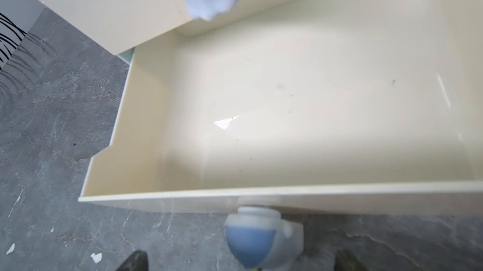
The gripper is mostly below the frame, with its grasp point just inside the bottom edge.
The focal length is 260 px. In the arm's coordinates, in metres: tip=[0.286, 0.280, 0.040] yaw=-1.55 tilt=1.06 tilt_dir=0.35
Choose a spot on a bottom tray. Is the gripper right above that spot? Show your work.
Bottom tray: at (340, 196)
Where the gripper would land: (243, 258)
Error right in the image ~ 0.039 m
Error up in the image ~ 0.014 m
Image right, in the arm's axes = (cos(yaw), sin(yaw)) = (cos(-1.55), sin(-1.55)) = (0.021, -1.000)
Image up, in the arm's axes = (-sin(yaw), cos(yaw)) = (1.000, 0.021)
Move = error right * image right + error up * image up = 0.039 * (0.021, -1.000) + 0.014 * (1.000, 0.021) = (0.015, -0.039) m
New position = tip + move = (0.286, 0.280) + (0.015, -0.039) = (0.301, 0.241) m
Length of the move = sqrt(0.015**2 + (-0.039)**2) = 0.042 m
Lined up (within 0.02 m)? 0.042 >= 0.02, so no
